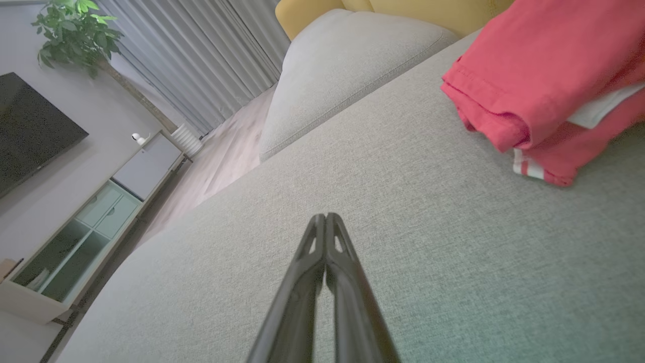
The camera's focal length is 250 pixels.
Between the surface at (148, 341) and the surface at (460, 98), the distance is 0.40 meters.
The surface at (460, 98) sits 0.20 meters from the camera.
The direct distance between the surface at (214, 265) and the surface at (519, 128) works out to 0.31 meters.
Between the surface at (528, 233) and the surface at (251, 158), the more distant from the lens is the surface at (251, 158).
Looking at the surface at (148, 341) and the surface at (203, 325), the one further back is the surface at (148, 341).
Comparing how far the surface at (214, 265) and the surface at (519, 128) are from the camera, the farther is the surface at (214, 265).
